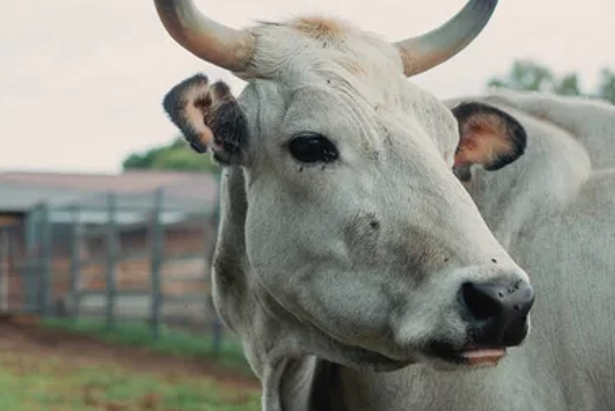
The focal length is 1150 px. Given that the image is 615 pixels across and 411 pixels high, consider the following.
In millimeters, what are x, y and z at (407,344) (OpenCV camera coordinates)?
(279, 391, 3230)

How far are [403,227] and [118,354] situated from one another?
15.4 meters

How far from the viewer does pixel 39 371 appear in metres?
16.0

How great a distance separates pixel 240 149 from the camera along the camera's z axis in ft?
12.3

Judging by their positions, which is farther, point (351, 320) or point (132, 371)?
point (132, 371)

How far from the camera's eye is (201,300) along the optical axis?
18.5 metres

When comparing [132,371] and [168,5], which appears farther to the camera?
[132,371]

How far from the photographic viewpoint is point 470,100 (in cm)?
430

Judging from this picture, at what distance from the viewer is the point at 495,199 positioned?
4205 mm

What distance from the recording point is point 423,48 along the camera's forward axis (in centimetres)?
417

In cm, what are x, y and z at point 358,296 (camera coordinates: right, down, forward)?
(15, 27, 341)

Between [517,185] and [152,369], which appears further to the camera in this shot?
[152,369]

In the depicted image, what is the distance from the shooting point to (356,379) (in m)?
3.93

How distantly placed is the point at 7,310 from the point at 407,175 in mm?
30654

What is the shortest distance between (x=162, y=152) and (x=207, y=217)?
52278 millimetres

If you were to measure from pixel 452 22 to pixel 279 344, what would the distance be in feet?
4.44

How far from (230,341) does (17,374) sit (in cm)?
310

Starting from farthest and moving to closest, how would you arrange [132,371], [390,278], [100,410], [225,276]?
1. [132,371]
2. [100,410]
3. [225,276]
4. [390,278]

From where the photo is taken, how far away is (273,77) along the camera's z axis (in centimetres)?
380

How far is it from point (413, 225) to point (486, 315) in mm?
382

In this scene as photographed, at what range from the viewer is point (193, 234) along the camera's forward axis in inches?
1376

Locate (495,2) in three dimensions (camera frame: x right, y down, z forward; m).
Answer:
(0.70, -0.76, 4.25)

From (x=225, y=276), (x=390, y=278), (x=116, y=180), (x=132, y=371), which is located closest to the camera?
(x=390, y=278)
